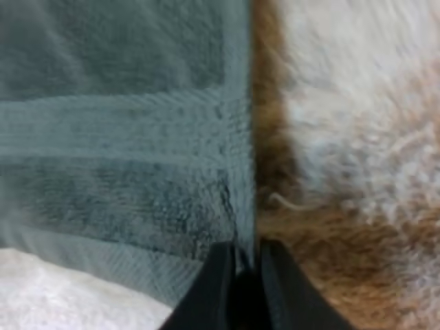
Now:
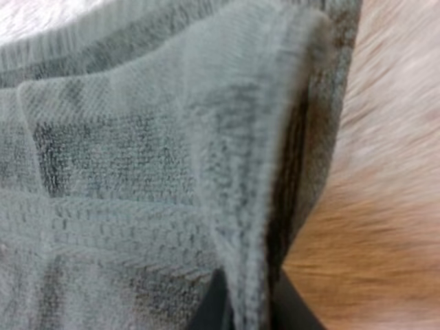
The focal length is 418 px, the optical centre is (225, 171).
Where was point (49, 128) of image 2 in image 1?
out of view
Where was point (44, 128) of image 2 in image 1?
out of view
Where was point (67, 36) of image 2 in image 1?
out of view
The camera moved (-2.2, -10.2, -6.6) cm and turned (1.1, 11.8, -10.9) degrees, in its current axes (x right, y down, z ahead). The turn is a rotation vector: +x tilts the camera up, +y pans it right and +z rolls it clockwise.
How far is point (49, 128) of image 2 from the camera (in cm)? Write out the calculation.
In image 1: out of view, so can't triangulate
Depth ≈ 16.8 cm
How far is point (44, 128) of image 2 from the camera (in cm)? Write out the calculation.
In image 1: out of view, so can't triangulate
Depth ≈ 16.9 cm
